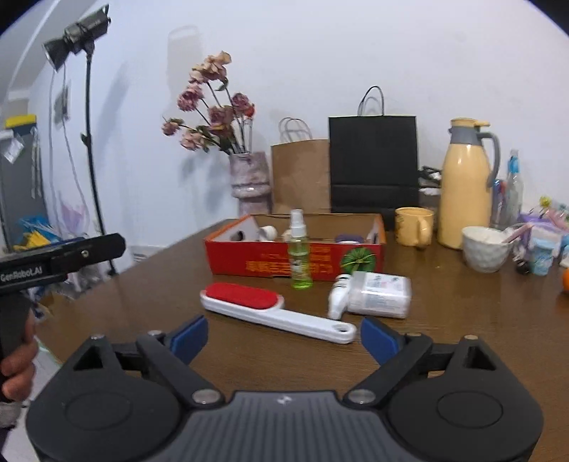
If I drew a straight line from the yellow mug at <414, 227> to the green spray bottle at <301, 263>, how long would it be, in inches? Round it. 13in
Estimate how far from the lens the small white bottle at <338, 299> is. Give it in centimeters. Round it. 35cm
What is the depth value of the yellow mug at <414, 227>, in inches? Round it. 22in
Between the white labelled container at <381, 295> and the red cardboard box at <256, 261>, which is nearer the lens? the white labelled container
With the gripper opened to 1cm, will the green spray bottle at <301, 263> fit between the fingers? no
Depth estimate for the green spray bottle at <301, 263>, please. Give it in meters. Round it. 0.41m
